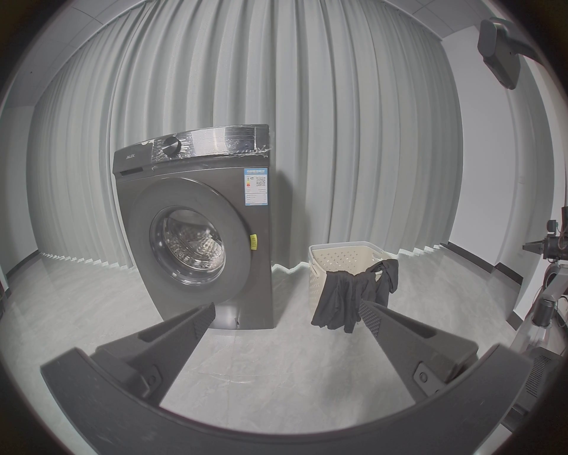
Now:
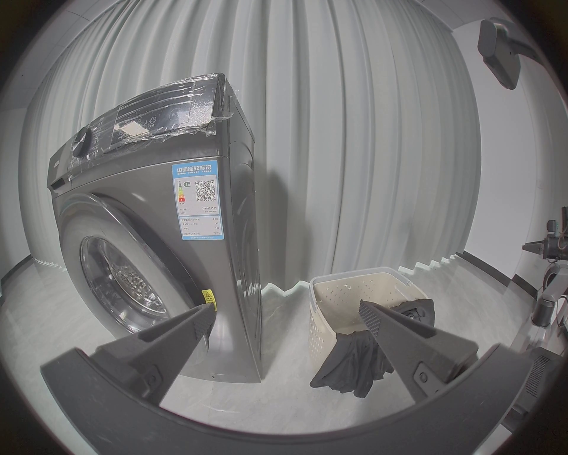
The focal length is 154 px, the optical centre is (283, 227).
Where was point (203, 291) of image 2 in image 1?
[251, 236]
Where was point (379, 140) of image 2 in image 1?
[363, 147]
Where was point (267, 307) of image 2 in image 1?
[275, 279]
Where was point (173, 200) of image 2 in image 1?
[243, 185]
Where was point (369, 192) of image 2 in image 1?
[354, 188]
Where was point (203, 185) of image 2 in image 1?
[260, 179]
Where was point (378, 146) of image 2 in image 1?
[362, 152]
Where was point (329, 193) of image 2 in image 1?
[323, 189]
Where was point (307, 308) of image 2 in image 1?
[307, 279]
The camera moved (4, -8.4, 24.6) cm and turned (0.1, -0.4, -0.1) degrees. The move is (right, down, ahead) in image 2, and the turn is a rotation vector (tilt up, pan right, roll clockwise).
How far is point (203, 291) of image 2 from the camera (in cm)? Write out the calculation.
Same point in image 1: (251, 236)
Lens distortion: too large to triangulate
Depth by eye ≈ 24.0 cm
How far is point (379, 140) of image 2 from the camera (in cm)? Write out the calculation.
Same point in image 1: (363, 147)
Lens distortion: too large to triangulate
Depth by eye ≈ 72.8 cm
